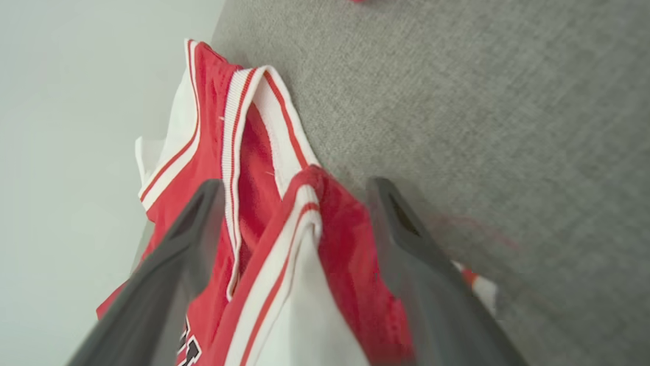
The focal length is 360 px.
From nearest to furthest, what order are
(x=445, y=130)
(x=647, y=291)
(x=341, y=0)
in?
(x=647, y=291)
(x=445, y=130)
(x=341, y=0)

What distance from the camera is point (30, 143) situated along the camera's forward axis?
478 millimetres

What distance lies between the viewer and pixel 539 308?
81 mm

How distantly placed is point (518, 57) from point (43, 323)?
991 millimetres

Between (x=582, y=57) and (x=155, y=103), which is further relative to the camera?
(x=155, y=103)

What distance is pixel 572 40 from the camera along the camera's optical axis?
7.8 cm

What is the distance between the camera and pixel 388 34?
11.2cm

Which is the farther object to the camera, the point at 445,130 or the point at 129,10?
the point at 129,10

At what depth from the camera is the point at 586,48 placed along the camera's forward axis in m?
0.076

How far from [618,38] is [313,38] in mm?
96

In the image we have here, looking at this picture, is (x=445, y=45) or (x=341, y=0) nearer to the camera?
(x=445, y=45)

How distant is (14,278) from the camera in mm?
626

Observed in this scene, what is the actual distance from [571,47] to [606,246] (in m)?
0.040

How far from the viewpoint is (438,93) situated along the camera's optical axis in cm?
9.9

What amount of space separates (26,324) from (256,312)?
0.905 m

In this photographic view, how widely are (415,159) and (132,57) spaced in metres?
0.493

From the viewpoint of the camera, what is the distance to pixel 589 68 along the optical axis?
0.249 ft

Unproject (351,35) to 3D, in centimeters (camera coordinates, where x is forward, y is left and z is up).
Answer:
(12.4, -0.9, 5.1)

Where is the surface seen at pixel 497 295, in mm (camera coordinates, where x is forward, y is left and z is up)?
(86, -38, -25)

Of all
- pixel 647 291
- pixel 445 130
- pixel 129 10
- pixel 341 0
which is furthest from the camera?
pixel 129 10

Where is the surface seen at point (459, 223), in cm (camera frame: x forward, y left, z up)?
(9.3, -3.2, -1.0)

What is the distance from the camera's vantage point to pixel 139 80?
49.0 cm
